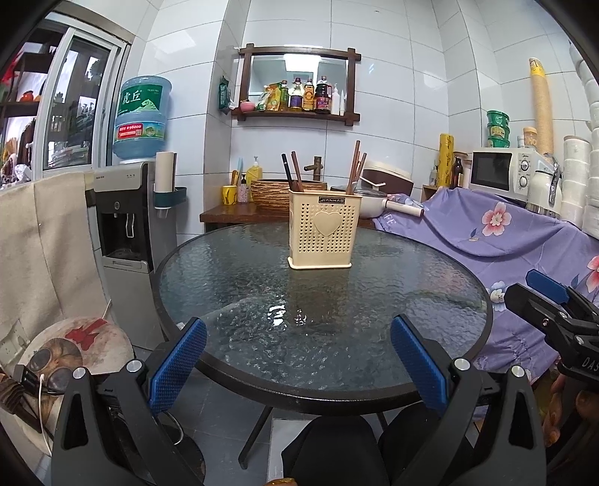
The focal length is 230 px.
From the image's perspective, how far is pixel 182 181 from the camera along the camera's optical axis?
0.979 meters

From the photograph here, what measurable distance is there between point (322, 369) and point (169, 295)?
0.896 ft

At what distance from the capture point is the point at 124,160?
2.427 feet

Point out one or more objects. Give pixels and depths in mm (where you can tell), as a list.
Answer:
- water dispenser (127, 232)
- cushioned stool (75, 348)
- basin (273, 194): 992 mm
- microwave (502, 168)
- purple flowered cloth (498, 232)
- cream perforated utensil holder (322, 230): 449 mm

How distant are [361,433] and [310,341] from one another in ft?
0.621

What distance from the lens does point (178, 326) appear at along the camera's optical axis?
0.268 meters

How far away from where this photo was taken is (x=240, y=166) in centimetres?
129.9

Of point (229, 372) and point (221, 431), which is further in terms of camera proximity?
point (221, 431)

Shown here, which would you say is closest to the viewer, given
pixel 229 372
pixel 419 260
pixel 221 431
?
pixel 229 372

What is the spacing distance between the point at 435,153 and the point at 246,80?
1.351 meters

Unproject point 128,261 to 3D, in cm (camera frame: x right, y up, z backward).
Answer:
(-75.0, -4.2, -80.5)

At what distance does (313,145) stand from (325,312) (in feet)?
4.016

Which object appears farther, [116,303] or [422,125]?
[422,125]

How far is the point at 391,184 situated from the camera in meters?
1.135

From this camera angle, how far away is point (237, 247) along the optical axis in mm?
575

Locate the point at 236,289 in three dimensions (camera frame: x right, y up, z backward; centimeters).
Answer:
(-10.6, -6.5, -37.8)

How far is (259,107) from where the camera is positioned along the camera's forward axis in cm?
114.1

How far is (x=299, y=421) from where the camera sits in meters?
0.757
